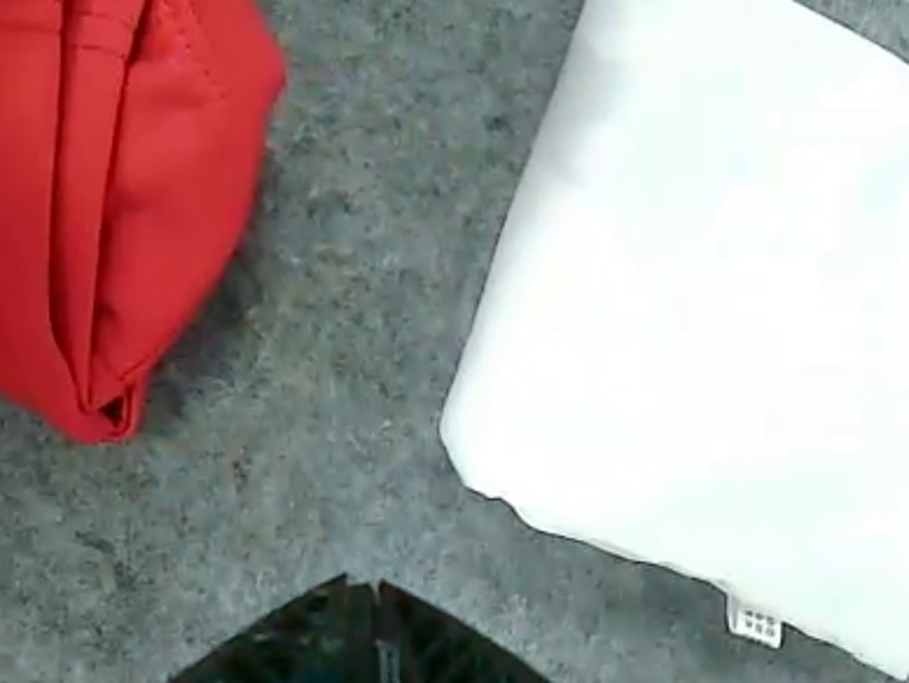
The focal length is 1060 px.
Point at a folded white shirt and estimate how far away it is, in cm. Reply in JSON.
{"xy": [793, 333], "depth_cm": 25.7}
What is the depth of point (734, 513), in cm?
25.6
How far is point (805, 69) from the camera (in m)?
0.25
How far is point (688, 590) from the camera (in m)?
0.28
